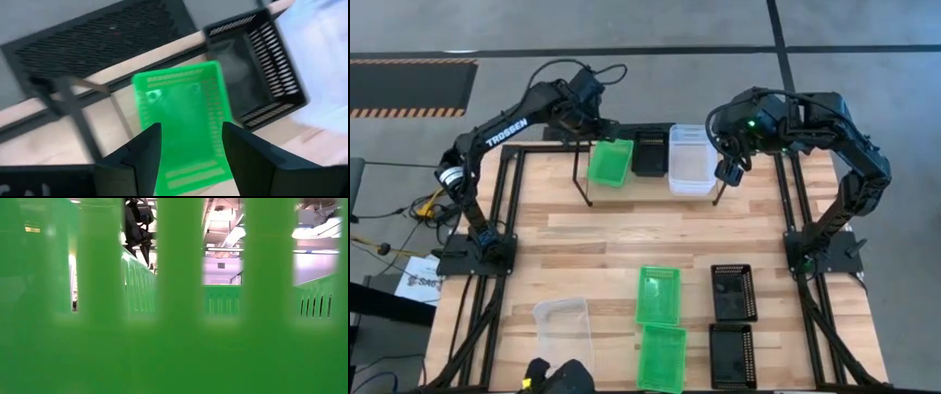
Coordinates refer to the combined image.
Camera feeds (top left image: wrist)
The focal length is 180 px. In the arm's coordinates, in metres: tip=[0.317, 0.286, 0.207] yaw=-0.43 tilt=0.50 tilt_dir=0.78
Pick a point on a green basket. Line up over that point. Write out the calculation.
Green basket: pixel (182, 109)
Going straight down, the gripper lands at: (160, 124)
Offset right in the picture ≈ 0.031 m
Offset up in the picture ≈ 0.025 m
Picture right, in the arm's axes = (cos(yaw), sin(yaw)) = (cos(-0.43), sin(-0.43)) = (0.909, -0.417)
Picture up, in the arm's axes = (-sin(yaw), cos(yaw)) = (0.417, 0.909)
Move = offset right × picture right + offset up × picture up = 0.031 × (0.909, -0.417) + 0.025 × (0.417, 0.909) = (0.039, 0.010) m
Goal = tip + move = (0.317, 0.286) + (0.039, 0.010) = (0.356, 0.296) m
Length of the move = √(0.039² + 0.010²) = 0.040 m
Already lined up (within 0.02 m)? 0.040 ≥ 0.02, so no
